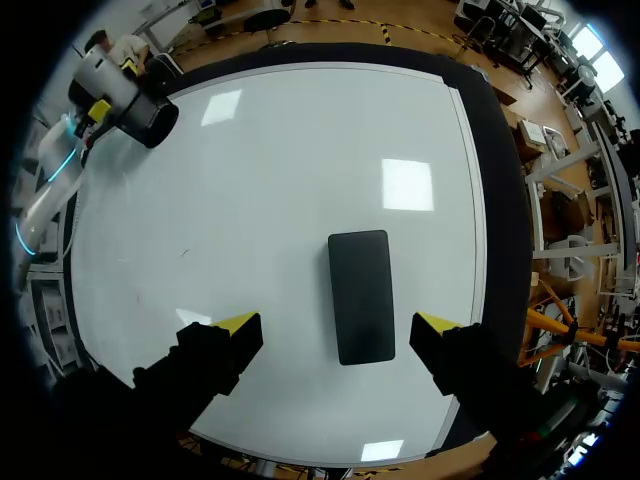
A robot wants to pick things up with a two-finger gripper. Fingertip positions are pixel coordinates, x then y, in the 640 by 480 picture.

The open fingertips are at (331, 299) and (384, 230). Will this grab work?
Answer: No

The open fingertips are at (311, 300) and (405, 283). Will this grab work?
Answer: Yes

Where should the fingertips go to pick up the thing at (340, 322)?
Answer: [[321, 299], [396, 290]]

